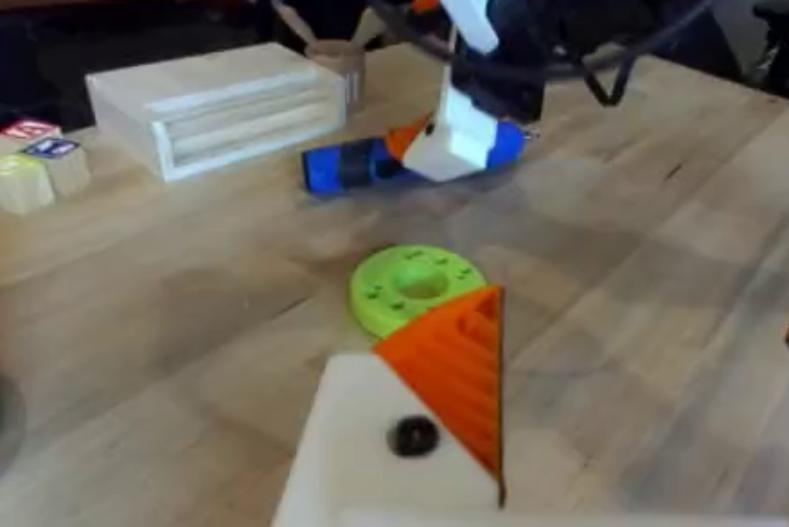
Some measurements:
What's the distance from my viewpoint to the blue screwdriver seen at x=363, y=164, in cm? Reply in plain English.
The z-distance from the camera to the blue screwdriver seen at x=363, y=164 is 54.5 centimetres.
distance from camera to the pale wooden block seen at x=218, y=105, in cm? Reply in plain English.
From the lens, the pale wooden block seen at x=218, y=105 is about 57.1 centimetres away.
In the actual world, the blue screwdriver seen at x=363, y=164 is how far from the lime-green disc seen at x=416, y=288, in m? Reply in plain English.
The lime-green disc seen at x=416, y=288 lies at a distance from the blue screwdriver seen at x=363, y=164 of about 0.148 metres.
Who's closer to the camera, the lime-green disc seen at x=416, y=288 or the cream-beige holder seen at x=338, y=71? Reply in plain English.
Between the lime-green disc seen at x=416, y=288 and the cream-beige holder seen at x=338, y=71, the one closer to the camera is the lime-green disc.
